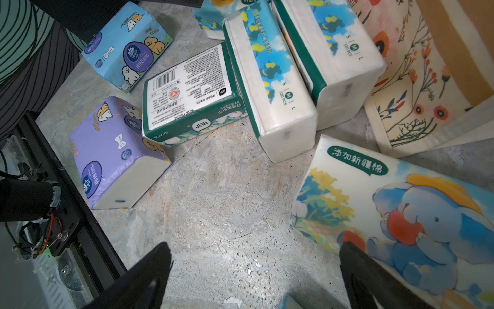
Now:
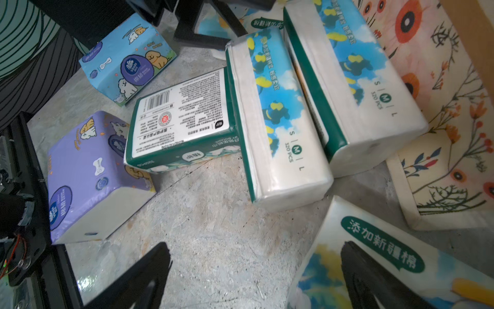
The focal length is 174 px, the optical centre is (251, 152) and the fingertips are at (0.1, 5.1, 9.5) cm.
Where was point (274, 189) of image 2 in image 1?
[274, 126]
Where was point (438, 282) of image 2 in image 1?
[396, 178]
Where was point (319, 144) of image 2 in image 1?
[306, 89]
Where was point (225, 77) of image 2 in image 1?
[224, 49]
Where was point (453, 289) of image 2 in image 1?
[407, 181]
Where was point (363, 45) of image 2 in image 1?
[337, 8]
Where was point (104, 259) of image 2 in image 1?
[133, 223]
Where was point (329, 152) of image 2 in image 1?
[315, 97]
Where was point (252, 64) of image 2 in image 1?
[247, 34]
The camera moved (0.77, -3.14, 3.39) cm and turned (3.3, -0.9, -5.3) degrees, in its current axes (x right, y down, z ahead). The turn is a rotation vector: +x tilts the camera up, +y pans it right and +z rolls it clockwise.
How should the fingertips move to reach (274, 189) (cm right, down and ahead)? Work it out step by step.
Match in image 1: (274, 126)
Lens distortion: small, but non-square pixels can throw off triangulation
Estimated depth ≈ 11.0 cm
Right of the camera ≈ 1.5 cm
Down from the camera ≈ 2.1 cm
Offset = (right, down, depth) - fingertips = (1.5, 2.1, 11.0) - (0.1, 5.1, 9.5) = (1.4, -3.0, 1.5) cm
If I closed now, would that point be between the fingertips? no
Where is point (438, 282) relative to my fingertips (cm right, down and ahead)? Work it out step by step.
Match in image 1: (396, 178)
Lens distortion: small
Without the rotation = (396, 178) rotated by (-3.3, 0.9, 5.3) degrees = (399, 203)
Disparity in y = 203 - 282 = -79 px
Pixels from centre = 203 - 152 = 51 px
Depth = (focal length · move down - pixels from centre · move ahead) / disparity = (174 · (-3.14) - 51 · 3.39) / (-79) = (-546.36 - 172.89) / (-79) = -719.25 / (-79) = 9.1 cm
Right of the camera ≈ 9.8 cm
Down from the camera ≈ 6.4 cm
Offset = (right, down, depth) - fingertips = (9.8, 6.4, 9.1) - (0.1, 5.1, 9.5) = (9.7, 1.3, -0.4) cm
If I closed now, would that point be between the fingertips? no
